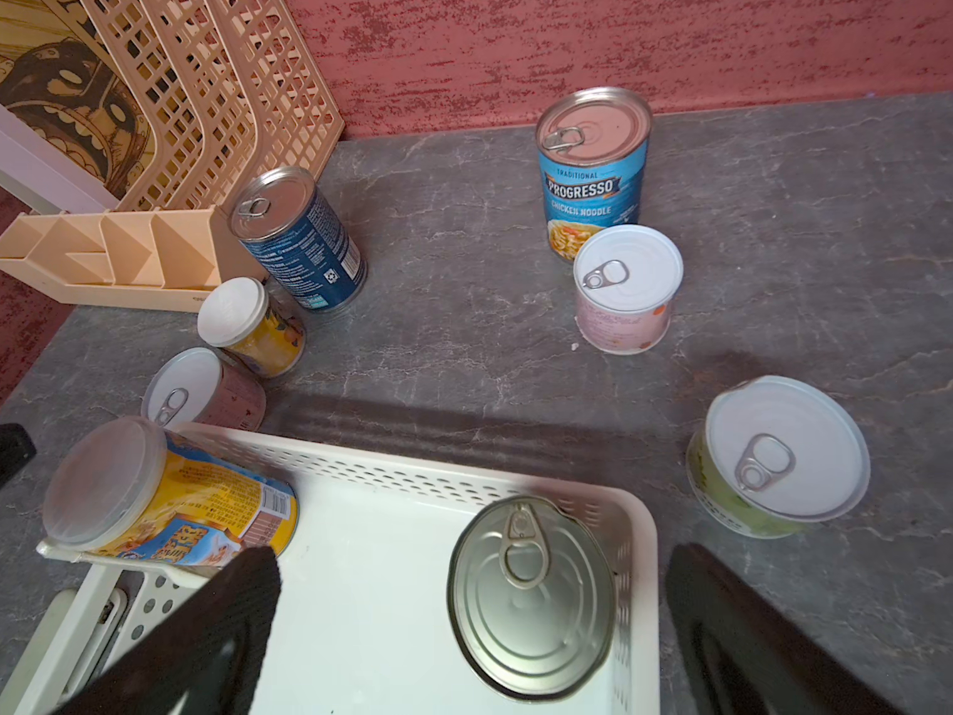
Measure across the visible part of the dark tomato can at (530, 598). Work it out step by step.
Real span ≈ 7.3 cm
Opposite edges: (449, 594), (615, 603)
Span in pixels = √((615 − 449)² + (603 − 594)²) = 166 px
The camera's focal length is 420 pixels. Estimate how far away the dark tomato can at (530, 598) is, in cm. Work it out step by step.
Depth = focal length × real span ÷ span in pixels = 420 × 7.3 ÷ 166 = 18.5 cm
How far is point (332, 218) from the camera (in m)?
0.40
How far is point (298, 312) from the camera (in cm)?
46.1
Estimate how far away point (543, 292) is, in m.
0.39
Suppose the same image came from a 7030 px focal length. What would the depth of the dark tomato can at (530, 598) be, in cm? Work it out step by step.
Depth = focal length × real span ÷ span in pixels = 7030 × 7.3 ÷ 166 = 309.2 cm
